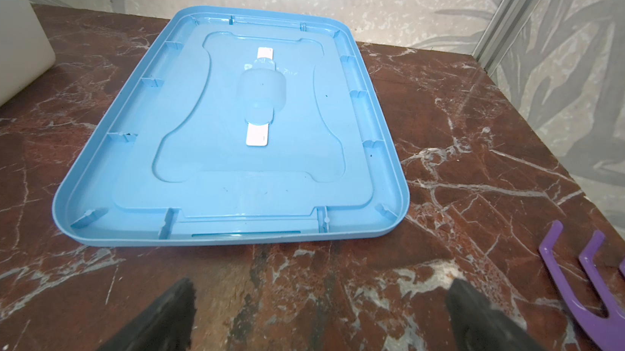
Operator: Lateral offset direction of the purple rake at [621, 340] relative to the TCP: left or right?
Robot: Right, that's it.
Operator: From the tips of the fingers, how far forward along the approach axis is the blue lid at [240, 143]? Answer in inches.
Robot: The blue lid at [240, 143] is 5.6 in ahead.
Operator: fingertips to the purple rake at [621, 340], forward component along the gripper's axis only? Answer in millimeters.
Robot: 28 mm from the fingertips.
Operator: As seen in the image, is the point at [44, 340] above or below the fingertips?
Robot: In the image, the point at [44, 340] is below the fingertips.
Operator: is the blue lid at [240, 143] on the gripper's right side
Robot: nope
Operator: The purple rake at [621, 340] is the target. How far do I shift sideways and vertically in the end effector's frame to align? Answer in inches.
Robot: It's 7.6 in to the right and 3.4 in down.
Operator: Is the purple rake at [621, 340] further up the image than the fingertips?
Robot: Nope.
